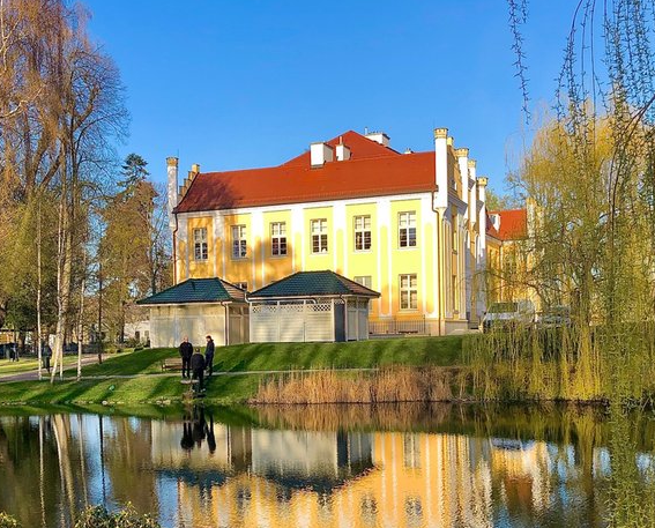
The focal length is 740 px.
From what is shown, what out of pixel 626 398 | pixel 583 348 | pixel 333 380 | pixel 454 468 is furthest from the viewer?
pixel 333 380

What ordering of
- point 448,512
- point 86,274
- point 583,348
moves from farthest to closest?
point 86,274, point 583,348, point 448,512

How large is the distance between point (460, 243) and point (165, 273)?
29843mm

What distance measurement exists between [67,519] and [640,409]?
382 inches

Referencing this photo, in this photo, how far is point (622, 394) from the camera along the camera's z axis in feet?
11.2

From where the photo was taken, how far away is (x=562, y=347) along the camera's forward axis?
2161 cm

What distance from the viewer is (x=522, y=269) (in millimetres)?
25519

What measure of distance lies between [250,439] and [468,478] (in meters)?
7.07

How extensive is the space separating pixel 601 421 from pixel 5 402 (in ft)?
72.6

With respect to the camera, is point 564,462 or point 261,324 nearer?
point 564,462

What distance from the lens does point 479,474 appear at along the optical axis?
13.9 metres

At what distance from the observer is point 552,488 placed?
1258 centimetres

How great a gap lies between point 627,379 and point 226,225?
44.7 meters

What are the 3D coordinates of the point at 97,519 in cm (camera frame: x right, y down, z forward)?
(-261, 290, 827)

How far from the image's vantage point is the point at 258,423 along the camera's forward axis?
21.9 m

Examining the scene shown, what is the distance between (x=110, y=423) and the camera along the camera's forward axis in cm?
2264

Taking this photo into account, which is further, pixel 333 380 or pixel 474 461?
pixel 333 380

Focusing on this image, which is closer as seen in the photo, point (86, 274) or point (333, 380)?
point (333, 380)

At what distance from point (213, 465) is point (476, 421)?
28.5 feet

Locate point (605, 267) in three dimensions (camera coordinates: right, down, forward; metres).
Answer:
(1.39, 0.02, 3.79)

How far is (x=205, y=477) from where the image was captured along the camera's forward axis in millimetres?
14067

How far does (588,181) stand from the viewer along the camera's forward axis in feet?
15.3

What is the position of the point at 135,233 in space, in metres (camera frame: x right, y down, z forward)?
(-15.35, -2.41, 58.89)
